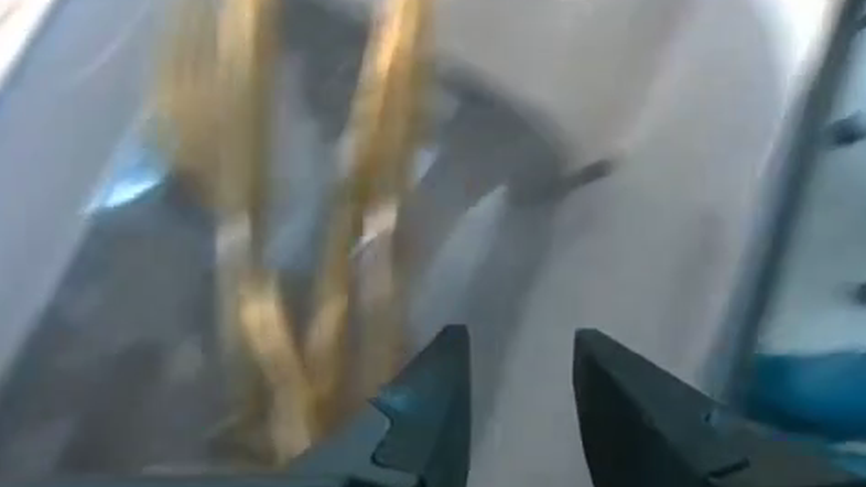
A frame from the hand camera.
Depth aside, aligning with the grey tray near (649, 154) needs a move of 5 centimetres to the right and 1 centimetre up.
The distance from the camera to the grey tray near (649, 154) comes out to 21 centimetres.
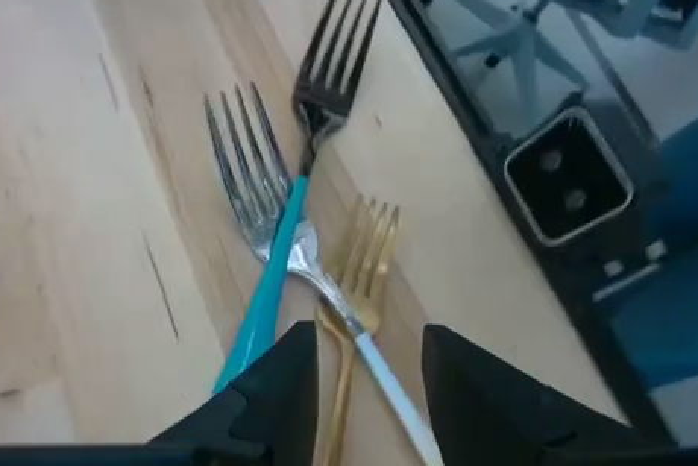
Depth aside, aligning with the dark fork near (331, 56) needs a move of 1 centimetre to the left and 7 centimetres up.
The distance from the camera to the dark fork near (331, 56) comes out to 22 centimetres.
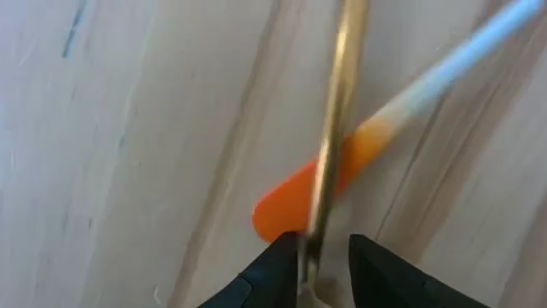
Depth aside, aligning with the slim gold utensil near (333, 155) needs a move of 0 centimetres to the right and 3 centimetres up.
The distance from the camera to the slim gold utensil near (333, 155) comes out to 10 centimetres.
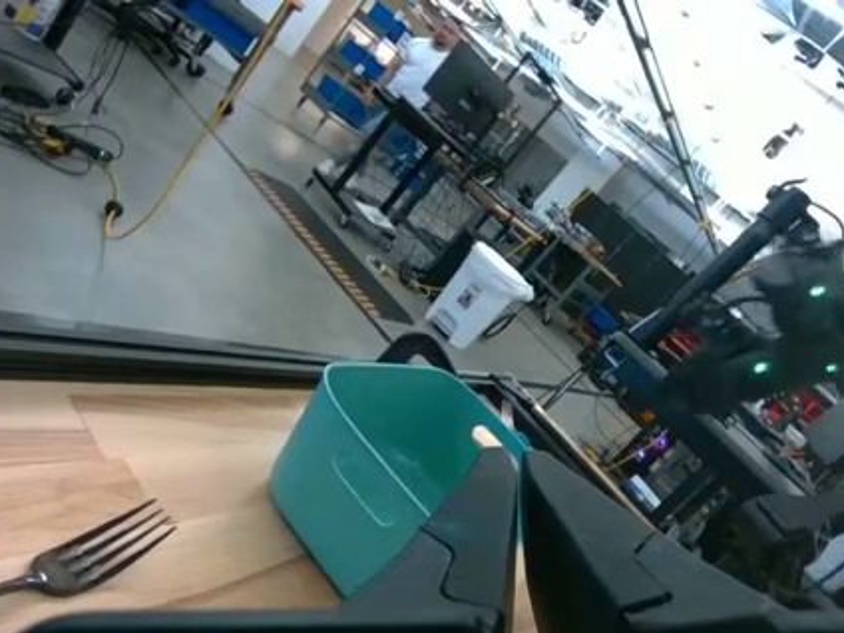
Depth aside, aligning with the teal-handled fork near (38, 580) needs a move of 17 centimetres to the left and 10 centimetres down.
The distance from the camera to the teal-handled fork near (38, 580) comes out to 24 centimetres.
